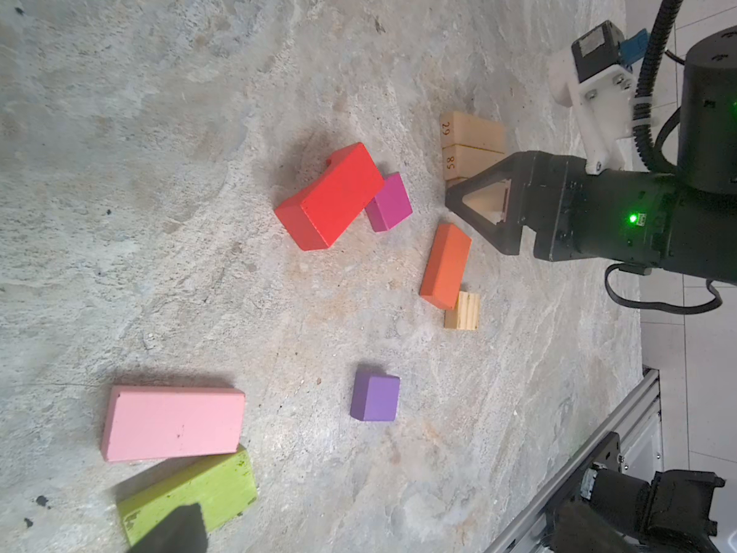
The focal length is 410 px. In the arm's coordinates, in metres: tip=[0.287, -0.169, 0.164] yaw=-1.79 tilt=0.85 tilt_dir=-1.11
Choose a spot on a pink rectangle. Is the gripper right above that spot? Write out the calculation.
Pink rectangle: pixel (161, 422)
Going straight down, the gripper lands at: (182, 411)
Gap right in the picture ≈ -0.008 m
Gap up in the picture ≈ -0.004 m
Picture right, in the arm's axes = (cos(yaw), sin(yaw)) = (cos(-1.79), sin(-1.79)) = (-0.217, -0.976)
Picture up, in the arm's axes = (-sin(yaw), cos(yaw)) = (0.976, -0.217)
Move = gap right * picture right + gap up * picture up = -0.008 * (-0.217, -0.976) + (-0.004) * (0.976, -0.217) = (-0.002, 0.009) m
Target = tip + move = (0.287, -0.169) + (-0.002, 0.009) = (0.285, -0.160) m
Distance to move = sqrt((-0.002)^2 + 0.009^2) = 0.009 m
Lined up (within 0.02 m)? 0.009 < 0.02, so yes
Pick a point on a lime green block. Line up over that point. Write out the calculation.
Lime green block: pixel (214, 484)
Going straight down, the gripper lands at: (182, 411)
Gap right in the picture ≈ 0.017 m
Gap up in the picture ≈ -0.037 m
Picture right, in the arm's axes = (cos(yaw), sin(yaw)) = (cos(-1.79), sin(-1.79)) = (-0.217, -0.976)
Picture up, in the arm's axes = (-sin(yaw), cos(yaw)) = (0.976, -0.217)
Move = gap right * picture right + gap up * picture up = 0.017 * (-0.217, -0.976) + (-0.037) * (0.976, -0.217) = (-0.040, -0.009) m
Target = tip + move = (0.287, -0.169) + (-0.040, -0.009) = (0.247, -0.178) m
Distance to move = sqrt((-0.040)^2 + (-0.009)^2) = 0.041 m
Lined up before moving (within 0.02 m)? 0.041 >= 0.02, so no
